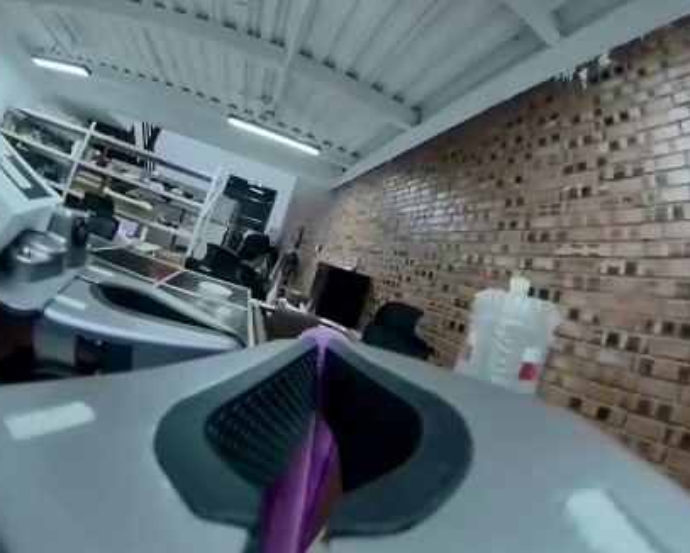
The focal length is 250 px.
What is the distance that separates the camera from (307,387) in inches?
4.42

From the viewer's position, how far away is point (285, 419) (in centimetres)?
9.6

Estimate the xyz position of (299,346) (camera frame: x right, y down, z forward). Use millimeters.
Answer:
(-18, 29, 107)

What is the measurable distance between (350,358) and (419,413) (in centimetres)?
3.8

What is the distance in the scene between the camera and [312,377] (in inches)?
4.54

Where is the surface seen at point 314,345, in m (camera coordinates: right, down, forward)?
(-0.013, 0.029, 0.111)

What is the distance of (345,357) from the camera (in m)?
0.106

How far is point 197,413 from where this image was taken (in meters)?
0.062

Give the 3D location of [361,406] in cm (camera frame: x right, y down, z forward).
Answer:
(0.6, 4.8, 9.6)

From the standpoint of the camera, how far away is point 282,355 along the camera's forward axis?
9.8cm

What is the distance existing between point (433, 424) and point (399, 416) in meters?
0.014

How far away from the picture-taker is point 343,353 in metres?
0.108

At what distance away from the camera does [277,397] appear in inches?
3.52

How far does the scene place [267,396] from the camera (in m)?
0.084

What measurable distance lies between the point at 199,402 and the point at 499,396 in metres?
0.088

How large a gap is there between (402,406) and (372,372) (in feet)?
0.058
